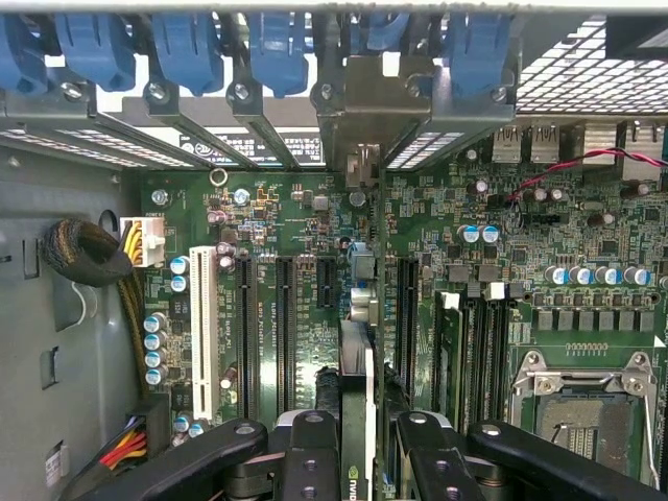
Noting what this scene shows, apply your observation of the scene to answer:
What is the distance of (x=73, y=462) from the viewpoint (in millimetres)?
168

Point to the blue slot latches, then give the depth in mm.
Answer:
(277, 47), 84 mm

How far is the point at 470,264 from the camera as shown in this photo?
0.686ft

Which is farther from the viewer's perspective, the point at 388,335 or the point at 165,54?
the point at 388,335

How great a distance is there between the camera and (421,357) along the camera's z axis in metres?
0.21

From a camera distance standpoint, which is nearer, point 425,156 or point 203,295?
point 425,156

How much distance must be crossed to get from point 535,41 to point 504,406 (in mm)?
180

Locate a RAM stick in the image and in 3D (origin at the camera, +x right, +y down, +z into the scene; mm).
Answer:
(451, 356), at (56, 48, 195)

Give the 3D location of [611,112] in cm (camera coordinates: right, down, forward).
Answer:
(11.4, -5.9, 16.7)

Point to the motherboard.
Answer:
[314, 219]

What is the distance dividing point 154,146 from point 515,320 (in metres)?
0.18

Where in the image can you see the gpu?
(357, 401)

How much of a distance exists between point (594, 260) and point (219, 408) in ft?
0.68

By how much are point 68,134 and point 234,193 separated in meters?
0.10

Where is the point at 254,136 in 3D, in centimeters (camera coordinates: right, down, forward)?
(-2.5, -3.7, 12.9)

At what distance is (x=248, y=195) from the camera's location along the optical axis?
0.681ft

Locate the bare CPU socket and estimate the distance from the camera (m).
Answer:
[585,408], 0.214 m

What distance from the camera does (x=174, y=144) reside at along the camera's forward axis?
143 mm

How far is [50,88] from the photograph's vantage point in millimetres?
96

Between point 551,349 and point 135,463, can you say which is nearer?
point 135,463

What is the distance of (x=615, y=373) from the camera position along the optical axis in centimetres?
21.2

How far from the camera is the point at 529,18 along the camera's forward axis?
0.282ft
